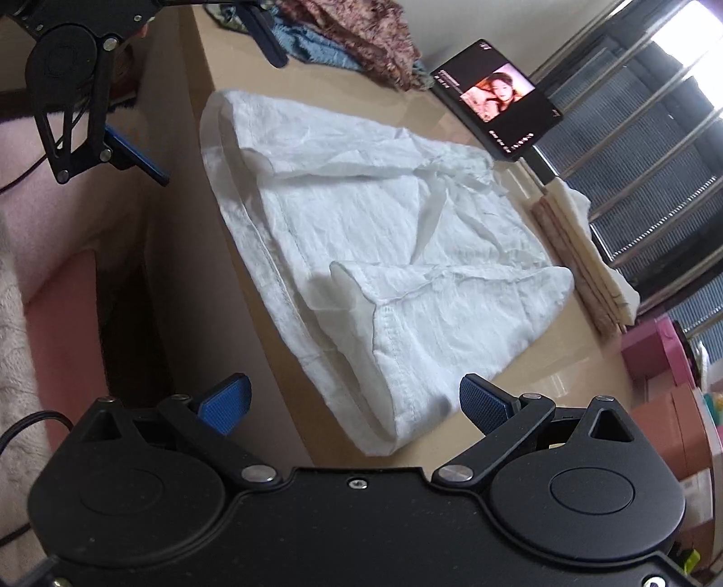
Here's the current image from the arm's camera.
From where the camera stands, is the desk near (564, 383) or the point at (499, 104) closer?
the desk near (564, 383)
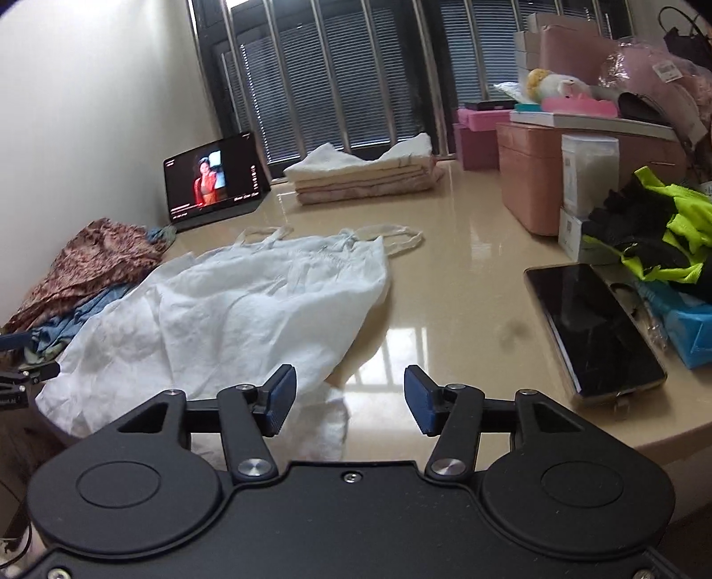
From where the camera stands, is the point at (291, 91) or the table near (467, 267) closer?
the table near (467, 267)
